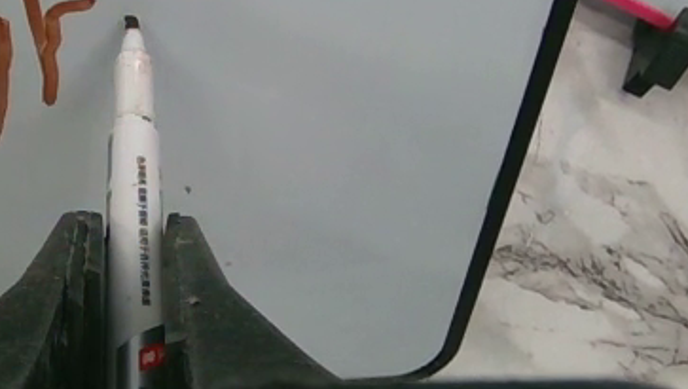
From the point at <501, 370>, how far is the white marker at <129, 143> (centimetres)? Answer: 22.2 cm
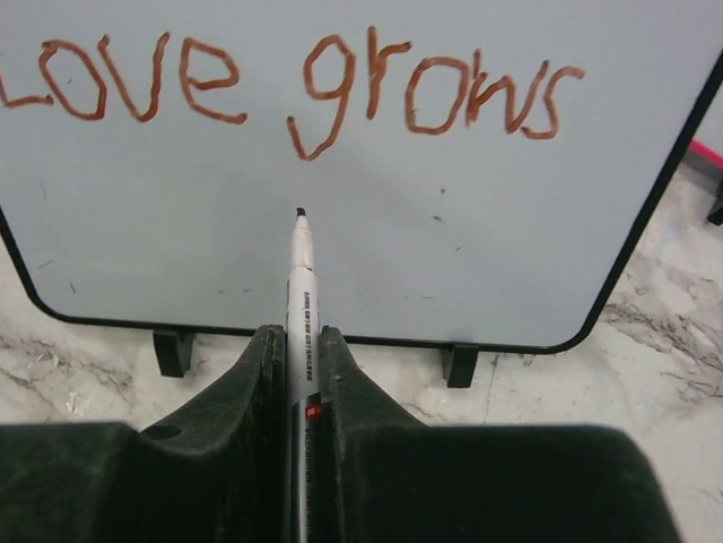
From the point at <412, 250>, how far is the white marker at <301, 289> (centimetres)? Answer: 9.0 cm
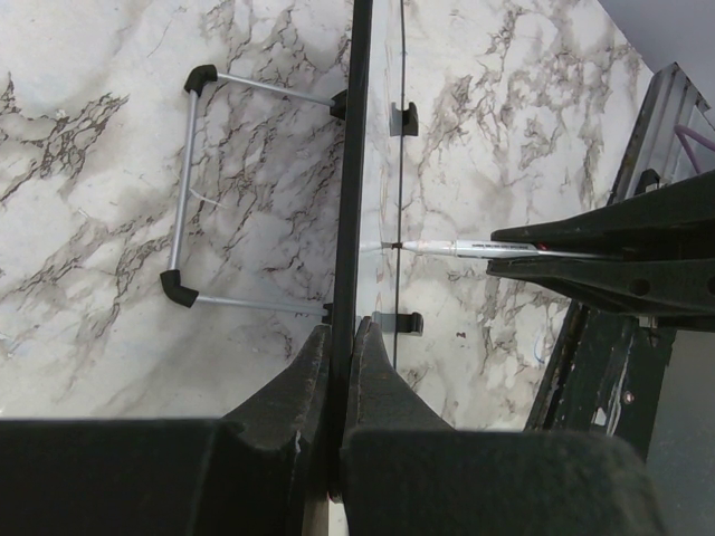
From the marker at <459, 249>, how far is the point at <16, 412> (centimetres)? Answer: 23.9 cm
